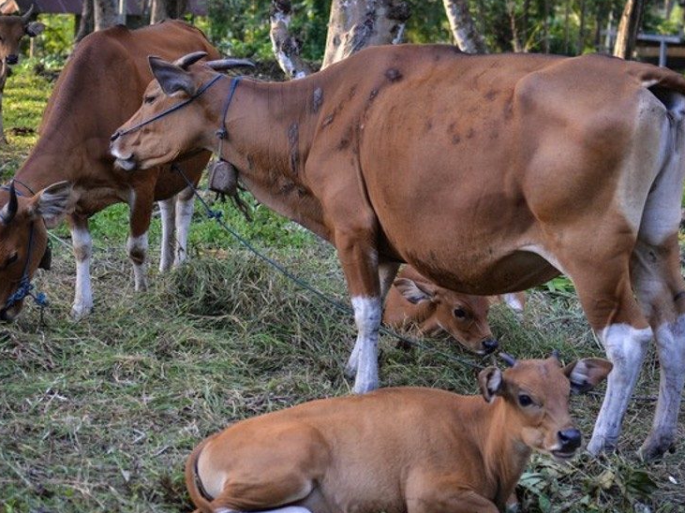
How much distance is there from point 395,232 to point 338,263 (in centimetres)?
267

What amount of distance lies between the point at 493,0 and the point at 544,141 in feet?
68.2

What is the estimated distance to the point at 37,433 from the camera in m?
6.04

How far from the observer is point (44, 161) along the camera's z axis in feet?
26.3

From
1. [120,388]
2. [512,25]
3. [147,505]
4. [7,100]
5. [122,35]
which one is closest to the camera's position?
[147,505]

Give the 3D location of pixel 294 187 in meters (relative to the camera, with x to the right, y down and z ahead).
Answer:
(-0.29, -0.42, 7.14)

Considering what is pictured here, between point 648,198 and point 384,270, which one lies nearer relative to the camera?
point 648,198

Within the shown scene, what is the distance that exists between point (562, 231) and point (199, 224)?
549cm

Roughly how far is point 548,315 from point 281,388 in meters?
2.47

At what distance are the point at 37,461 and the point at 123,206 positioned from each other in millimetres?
6041

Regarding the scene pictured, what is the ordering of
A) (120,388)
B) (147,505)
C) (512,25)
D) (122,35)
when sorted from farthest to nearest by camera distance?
(512,25) > (122,35) > (120,388) > (147,505)

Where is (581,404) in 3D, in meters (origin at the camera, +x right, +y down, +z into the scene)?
(1.40, 0.87, 6.95)

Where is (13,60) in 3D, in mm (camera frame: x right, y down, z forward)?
(-4383, -2615, 15651)

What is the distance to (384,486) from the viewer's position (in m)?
5.26

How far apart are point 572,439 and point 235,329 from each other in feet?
10.4

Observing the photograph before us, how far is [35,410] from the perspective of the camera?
637 centimetres

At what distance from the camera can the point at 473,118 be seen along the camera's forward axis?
20.1 ft

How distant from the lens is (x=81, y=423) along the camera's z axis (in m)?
6.17

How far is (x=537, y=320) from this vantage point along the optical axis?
8349mm

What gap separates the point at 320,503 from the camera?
17.1ft

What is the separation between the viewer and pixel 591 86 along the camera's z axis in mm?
5760

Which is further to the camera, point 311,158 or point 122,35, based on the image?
point 122,35

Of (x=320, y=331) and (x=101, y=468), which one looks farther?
(x=320, y=331)
